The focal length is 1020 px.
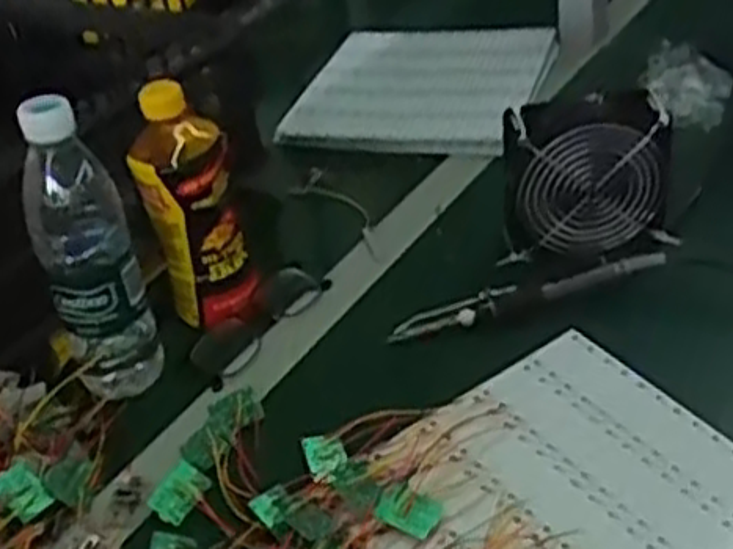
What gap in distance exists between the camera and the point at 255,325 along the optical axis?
0.79 metres

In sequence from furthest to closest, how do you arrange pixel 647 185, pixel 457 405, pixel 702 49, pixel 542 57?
pixel 542 57 > pixel 702 49 > pixel 647 185 > pixel 457 405

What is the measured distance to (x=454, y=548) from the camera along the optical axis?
60.6 centimetres

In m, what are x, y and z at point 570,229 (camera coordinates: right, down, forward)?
(0.160, -0.035, 0.800)

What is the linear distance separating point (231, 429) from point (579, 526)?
0.767 feet

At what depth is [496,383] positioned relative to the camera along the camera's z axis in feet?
2.34

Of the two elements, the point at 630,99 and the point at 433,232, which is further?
the point at 433,232

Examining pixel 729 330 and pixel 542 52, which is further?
pixel 542 52

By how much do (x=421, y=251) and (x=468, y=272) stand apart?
0.137ft

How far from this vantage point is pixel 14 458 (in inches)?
25.82

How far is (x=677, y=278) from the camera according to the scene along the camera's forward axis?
78.1cm

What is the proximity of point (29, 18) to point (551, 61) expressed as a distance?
560 millimetres

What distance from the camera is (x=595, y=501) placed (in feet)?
2.05

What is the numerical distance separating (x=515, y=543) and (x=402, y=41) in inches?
26.52

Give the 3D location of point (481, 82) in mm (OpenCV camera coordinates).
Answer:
(116, -195, 1035)

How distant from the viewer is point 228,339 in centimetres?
79.6

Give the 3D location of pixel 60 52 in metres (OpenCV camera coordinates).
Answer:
(-0.329, -0.239, 1.105)

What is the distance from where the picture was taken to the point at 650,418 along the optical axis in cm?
66.7

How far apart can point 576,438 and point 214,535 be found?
23.9 cm

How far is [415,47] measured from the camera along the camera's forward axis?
1.12 metres

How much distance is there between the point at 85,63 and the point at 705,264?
2.229 ft

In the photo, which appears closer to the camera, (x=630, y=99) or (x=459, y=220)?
(x=630, y=99)

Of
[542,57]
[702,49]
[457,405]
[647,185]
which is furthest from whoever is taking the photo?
[542,57]
